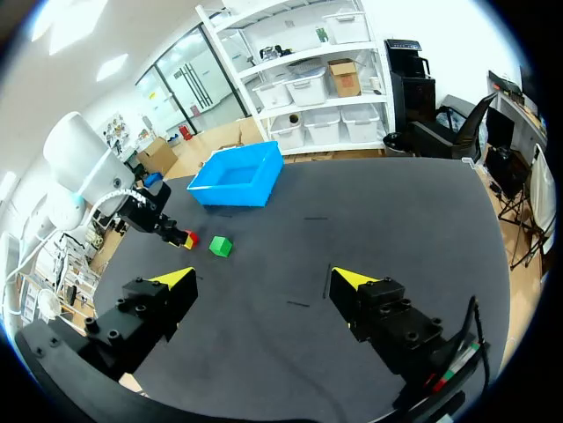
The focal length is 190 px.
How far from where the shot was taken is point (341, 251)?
277 millimetres

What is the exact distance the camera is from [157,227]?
311 millimetres

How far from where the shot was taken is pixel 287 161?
1.718 metres

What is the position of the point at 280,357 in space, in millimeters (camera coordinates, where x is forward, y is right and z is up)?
(197, 13, -212)

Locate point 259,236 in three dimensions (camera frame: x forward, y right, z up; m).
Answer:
(0.366, -0.024, -0.061)

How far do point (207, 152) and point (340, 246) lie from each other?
2757 millimetres

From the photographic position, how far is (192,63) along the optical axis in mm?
2619

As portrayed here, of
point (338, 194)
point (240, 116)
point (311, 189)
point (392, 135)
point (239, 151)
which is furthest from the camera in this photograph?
point (240, 116)

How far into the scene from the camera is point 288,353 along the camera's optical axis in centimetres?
19.7

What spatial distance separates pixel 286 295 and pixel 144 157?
3584mm

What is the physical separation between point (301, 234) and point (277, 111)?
1.304 meters

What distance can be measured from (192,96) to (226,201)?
3.918 metres

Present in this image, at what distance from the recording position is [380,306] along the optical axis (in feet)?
0.203

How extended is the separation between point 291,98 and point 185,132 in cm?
317.8

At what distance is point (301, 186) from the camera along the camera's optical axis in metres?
0.415

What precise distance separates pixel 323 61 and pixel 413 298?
1.662 meters

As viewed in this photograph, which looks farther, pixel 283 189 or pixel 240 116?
pixel 240 116

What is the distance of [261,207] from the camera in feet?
1.372

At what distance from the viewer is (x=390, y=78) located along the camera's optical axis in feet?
2.726

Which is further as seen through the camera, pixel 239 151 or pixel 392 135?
pixel 392 135

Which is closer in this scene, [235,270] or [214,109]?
[235,270]

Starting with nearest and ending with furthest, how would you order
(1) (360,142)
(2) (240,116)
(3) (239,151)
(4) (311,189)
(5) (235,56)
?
(4) (311,189)
(3) (239,151)
(1) (360,142)
(5) (235,56)
(2) (240,116)

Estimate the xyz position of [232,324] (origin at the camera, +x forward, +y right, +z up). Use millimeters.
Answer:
(256, -63, -194)
